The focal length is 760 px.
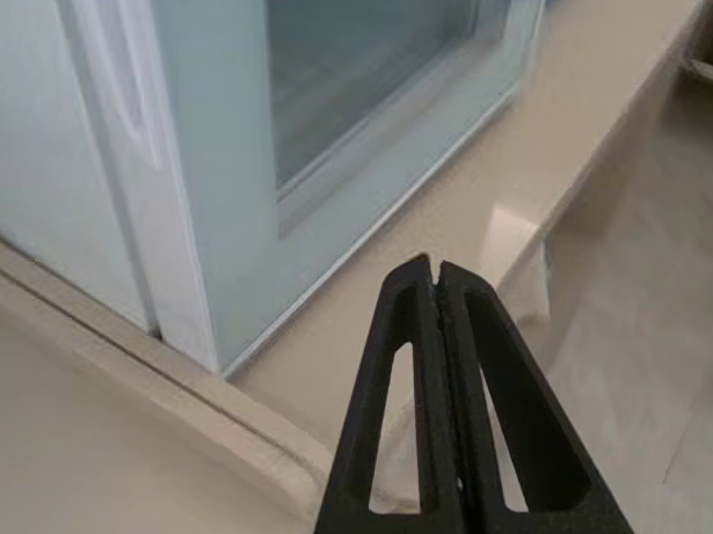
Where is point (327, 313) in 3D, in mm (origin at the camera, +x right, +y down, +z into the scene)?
(-18, 30, 490)

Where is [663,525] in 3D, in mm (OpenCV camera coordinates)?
(586, 490, 1387)

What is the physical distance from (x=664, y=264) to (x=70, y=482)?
1660mm

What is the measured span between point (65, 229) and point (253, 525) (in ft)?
0.610

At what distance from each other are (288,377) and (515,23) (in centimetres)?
31.1

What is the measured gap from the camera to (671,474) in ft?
4.769

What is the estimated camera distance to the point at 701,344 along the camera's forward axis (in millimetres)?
1662

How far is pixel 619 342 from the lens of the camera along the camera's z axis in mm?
1630

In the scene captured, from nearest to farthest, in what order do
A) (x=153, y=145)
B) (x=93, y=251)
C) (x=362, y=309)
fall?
(x=153, y=145), (x=93, y=251), (x=362, y=309)

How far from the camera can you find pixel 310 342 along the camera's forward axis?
18.61 inches

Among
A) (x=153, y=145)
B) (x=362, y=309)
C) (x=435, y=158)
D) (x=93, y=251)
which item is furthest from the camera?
(x=435, y=158)

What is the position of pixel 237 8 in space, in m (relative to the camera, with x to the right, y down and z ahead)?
(-0.046, -0.100, 0.300)

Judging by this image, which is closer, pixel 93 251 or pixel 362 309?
pixel 93 251

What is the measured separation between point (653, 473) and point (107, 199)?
1.371 metres

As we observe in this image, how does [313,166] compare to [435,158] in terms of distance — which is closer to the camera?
[313,166]

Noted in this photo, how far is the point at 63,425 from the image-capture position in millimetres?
426

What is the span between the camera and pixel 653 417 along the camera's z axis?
1.528m

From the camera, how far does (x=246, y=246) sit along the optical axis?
1.267 ft

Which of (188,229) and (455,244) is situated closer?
(188,229)

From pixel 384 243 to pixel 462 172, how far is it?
0.333 feet

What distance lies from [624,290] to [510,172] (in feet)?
4.066

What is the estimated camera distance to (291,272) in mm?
446

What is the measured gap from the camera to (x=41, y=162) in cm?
37.3
